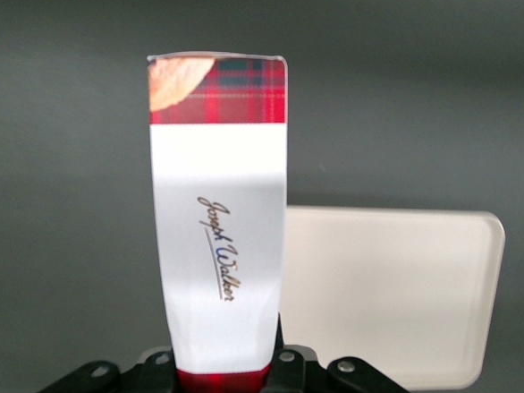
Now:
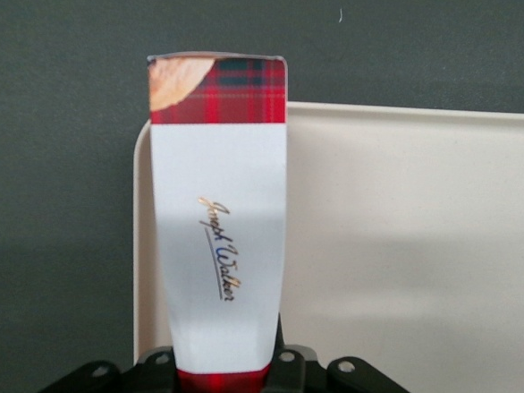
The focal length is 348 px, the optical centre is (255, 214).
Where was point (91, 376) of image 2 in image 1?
on the gripper
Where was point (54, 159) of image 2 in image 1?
hidden
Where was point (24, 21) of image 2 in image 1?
hidden
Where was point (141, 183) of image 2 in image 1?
hidden
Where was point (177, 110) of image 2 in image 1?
moved
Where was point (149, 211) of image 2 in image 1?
hidden
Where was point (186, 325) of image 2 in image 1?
moved
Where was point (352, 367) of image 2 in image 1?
on the gripper
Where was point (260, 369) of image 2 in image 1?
moved
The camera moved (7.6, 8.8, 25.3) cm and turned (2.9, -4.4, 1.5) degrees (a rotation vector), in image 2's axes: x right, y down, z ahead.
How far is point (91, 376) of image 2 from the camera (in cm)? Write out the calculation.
Match in image 1: it moves with the camera, so can't triangulate
Depth: about 10.5 cm
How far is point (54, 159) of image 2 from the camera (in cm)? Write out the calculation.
Match in image 1: hidden, so can't triangulate
Depth: about 19.8 cm
